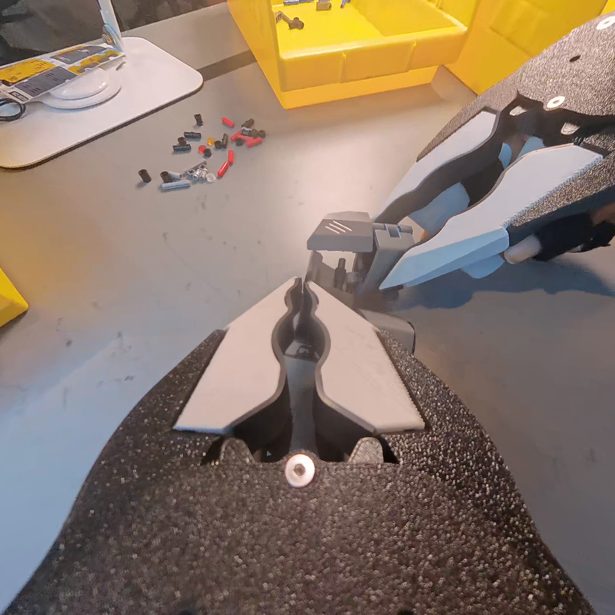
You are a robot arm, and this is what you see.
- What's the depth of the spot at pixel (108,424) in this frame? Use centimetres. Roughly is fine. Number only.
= 15
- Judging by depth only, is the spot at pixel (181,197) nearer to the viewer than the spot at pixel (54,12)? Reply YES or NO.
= YES
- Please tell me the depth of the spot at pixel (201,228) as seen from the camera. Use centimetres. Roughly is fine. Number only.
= 21
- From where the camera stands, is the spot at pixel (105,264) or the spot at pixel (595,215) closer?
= spot at pixel (595,215)
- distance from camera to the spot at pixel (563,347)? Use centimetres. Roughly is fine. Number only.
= 17
